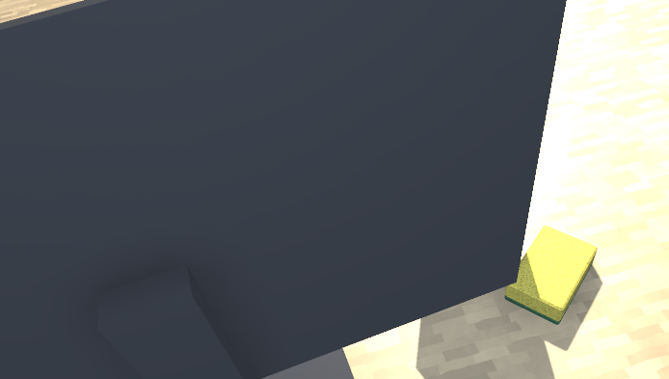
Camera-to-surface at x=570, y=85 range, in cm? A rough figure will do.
around 84 centimetres
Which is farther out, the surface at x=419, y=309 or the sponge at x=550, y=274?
the sponge at x=550, y=274
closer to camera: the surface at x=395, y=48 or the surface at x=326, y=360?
the surface at x=395, y=48
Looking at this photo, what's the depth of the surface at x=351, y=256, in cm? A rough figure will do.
around 39 centimetres
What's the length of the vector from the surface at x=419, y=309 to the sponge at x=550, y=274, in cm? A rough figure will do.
around 19 centimetres
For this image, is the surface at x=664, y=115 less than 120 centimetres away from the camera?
yes
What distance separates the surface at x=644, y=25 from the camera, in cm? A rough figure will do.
around 91 centimetres
